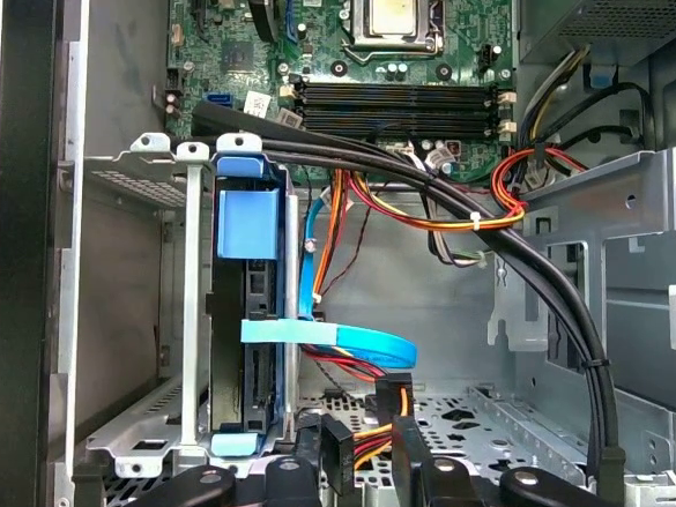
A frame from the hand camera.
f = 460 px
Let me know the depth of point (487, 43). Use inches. About 12.9 inches.
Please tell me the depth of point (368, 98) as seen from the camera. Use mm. About 315 millimetres.
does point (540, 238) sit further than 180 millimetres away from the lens Yes.
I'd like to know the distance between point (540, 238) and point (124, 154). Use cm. About 23.9 centimetres.
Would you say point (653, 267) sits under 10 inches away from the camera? Yes.
